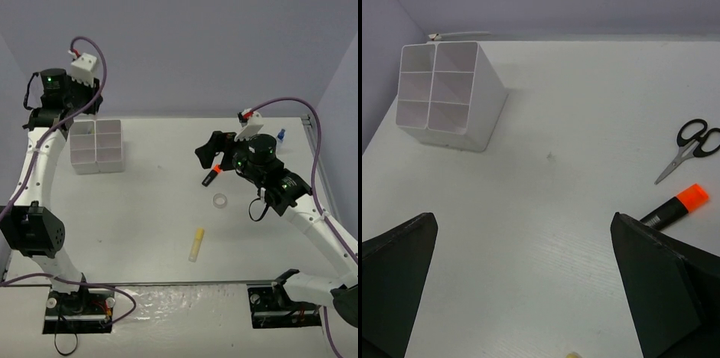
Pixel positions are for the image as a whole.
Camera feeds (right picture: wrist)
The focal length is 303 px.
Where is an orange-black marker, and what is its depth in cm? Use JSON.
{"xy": [674, 209], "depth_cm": 39.0}
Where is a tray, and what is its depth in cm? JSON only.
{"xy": [451, 91], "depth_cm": 59.7}
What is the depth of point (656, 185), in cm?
42.7
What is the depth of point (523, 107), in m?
0.59
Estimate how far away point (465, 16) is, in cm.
71.9
